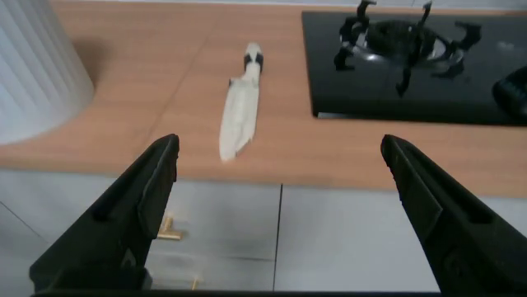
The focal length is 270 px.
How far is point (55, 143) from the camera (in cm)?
30.5
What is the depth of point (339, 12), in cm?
66.2
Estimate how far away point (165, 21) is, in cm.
60.2
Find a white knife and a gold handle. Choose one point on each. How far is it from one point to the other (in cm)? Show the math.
White knife: pixel (239, 122), depth ≈ 32.0 cm
Gold handle: pixel (169, 234), depth ≈ 37.5 cm
Gap in the image plane ≈ 18.3 cm
Depth gap = 37.5 - 32.0 = 5.5 cm
Distance = √(gap in the image plane² + depth gap²) = √(18.3² + 5.5²) = 19.1 cm
